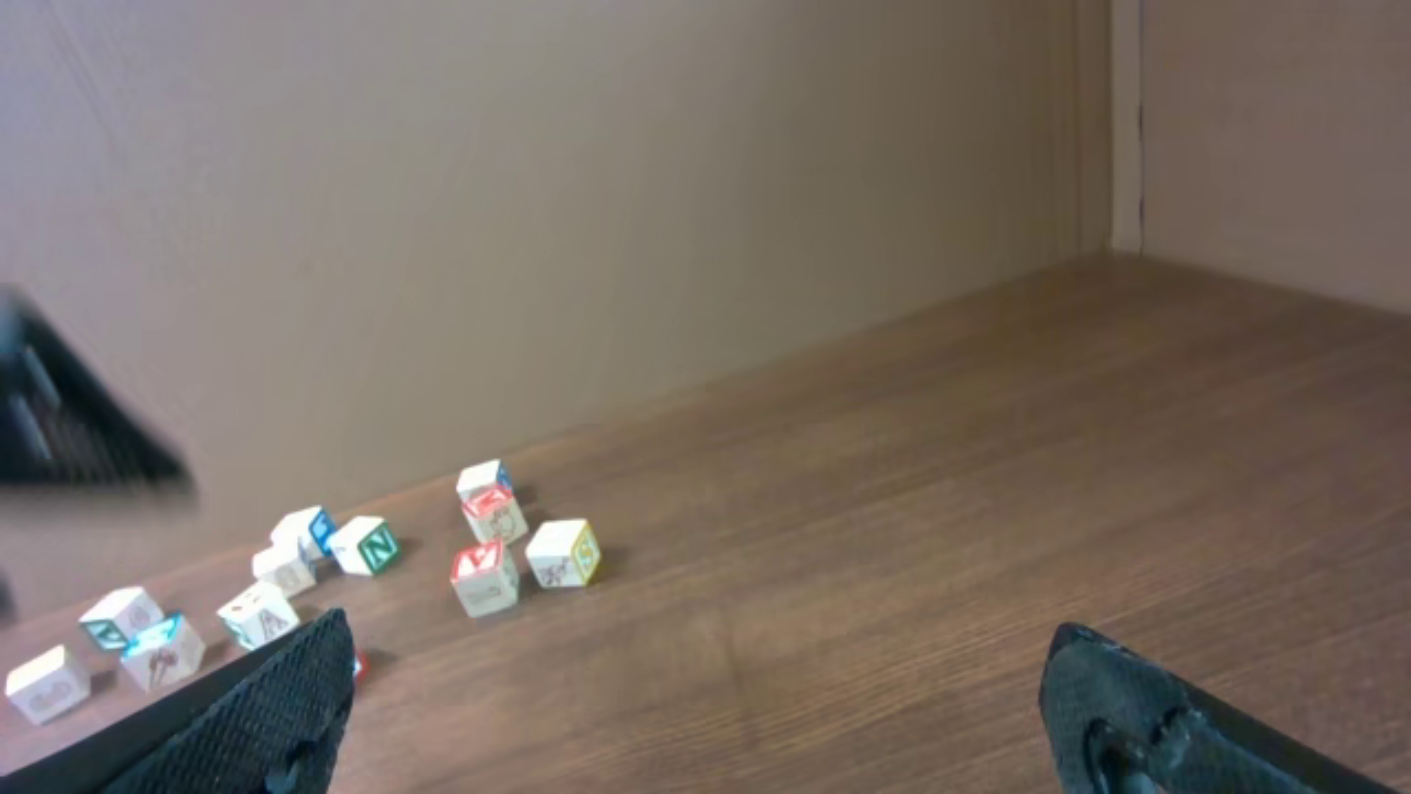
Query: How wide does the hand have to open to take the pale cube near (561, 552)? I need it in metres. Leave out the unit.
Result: 0.042
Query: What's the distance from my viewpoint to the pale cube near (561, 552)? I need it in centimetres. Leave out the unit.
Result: 42.3
